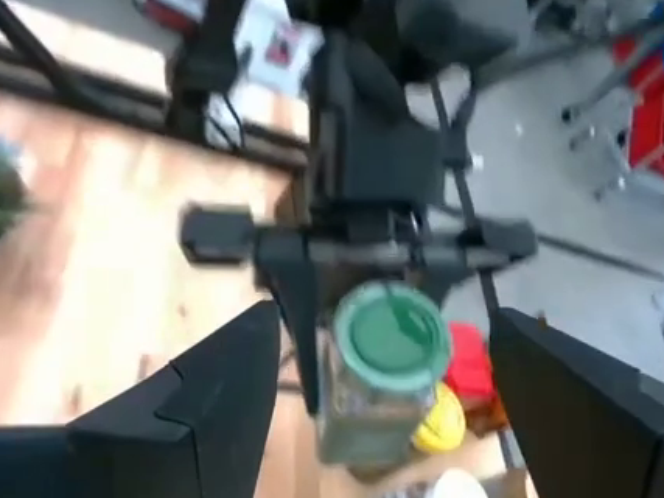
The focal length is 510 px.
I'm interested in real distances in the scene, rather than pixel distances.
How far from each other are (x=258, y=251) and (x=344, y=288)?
0.056m

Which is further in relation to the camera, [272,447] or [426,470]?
[272,447]

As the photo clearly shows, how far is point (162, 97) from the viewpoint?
0.736 metres

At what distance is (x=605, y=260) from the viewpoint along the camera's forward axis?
2518mm

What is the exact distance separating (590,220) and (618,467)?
9.660 ft

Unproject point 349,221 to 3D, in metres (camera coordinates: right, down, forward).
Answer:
(0.008, -0.013, 0.246)

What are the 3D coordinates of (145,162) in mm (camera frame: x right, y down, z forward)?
(-253, -117, 685)

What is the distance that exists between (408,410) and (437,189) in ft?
0.301

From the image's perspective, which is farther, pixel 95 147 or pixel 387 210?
pixel 95 147

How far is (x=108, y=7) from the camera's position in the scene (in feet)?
6.566

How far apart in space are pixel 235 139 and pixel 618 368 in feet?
2.400

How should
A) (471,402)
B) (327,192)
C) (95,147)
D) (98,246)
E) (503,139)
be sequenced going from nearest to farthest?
1. (327,192)
2. (471,402)
3. (98,246)
4. (95,147)
5. (503,139)

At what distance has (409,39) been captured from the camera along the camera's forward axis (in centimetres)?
22.2

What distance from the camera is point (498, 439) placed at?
495 mm

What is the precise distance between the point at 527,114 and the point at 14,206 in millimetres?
3155

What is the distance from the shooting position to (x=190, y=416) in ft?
0.199

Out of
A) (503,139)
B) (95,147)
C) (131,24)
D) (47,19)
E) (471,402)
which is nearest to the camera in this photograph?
(471,402)

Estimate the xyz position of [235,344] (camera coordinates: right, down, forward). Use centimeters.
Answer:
(-1.6, 1.5, 8.2)

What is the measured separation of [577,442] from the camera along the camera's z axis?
0.076 meters

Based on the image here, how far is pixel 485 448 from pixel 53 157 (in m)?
0.597

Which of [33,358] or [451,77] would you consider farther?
[33,358]

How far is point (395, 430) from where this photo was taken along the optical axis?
8.21 inches

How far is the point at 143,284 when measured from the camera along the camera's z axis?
586 millimetres
